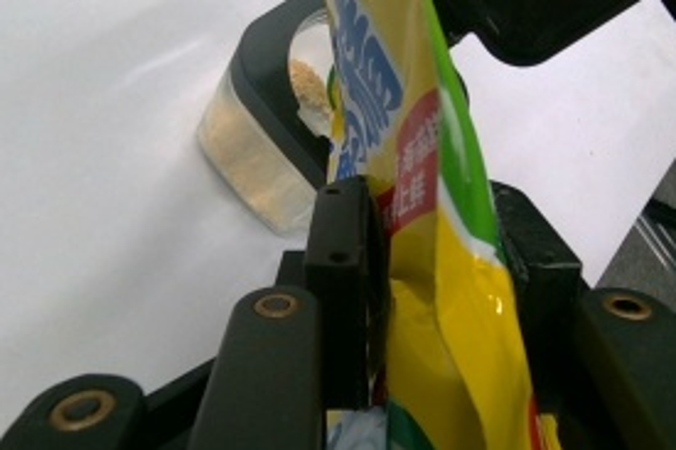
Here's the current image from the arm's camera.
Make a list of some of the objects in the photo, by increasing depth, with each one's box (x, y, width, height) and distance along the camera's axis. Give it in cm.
- black plastic part: [305, 177, 83, 231]; 9.4 cm
- clear plastic container: [197, 10, 137, 226]; 20.6 cm

